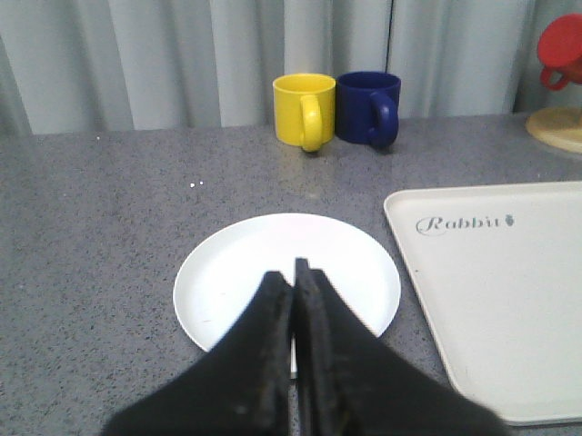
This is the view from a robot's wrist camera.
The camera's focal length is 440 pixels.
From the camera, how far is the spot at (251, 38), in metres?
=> 0.647 metres, roughly.
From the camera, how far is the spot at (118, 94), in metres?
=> 0.691 metres, roughly.
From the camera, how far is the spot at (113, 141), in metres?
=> 0.674 metres, roughly.
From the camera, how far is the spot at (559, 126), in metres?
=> 0.628 metres, roughly.
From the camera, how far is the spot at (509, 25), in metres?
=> 0.631 metres, roughly.
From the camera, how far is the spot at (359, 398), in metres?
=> 0.063 metres, roughly.
